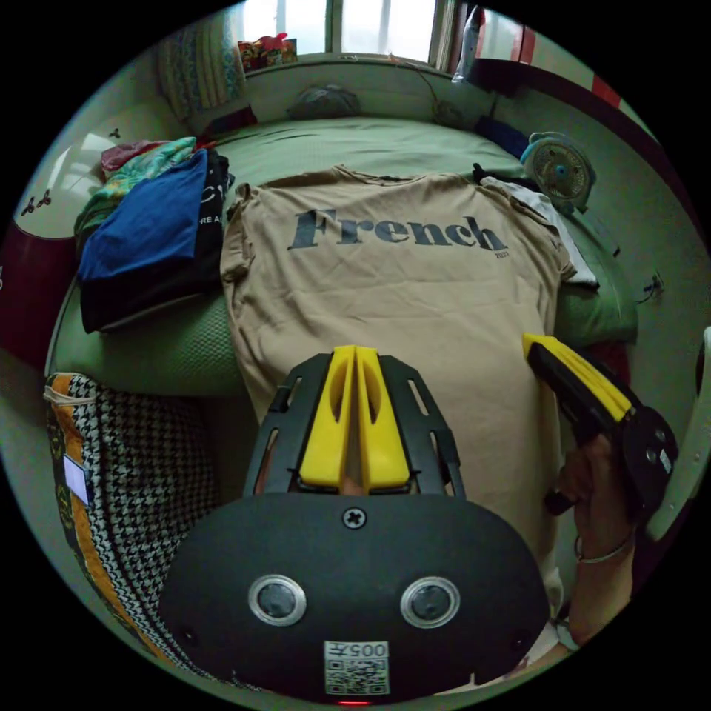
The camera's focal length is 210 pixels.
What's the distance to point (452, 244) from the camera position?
About 279 mm.
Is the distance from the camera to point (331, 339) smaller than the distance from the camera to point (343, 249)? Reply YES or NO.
YES.
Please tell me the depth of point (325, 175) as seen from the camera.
About 316 mm.
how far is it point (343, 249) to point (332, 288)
About 69 mm.
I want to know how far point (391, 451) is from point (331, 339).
About 168 mm.
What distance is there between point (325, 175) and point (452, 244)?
About 285 mm.
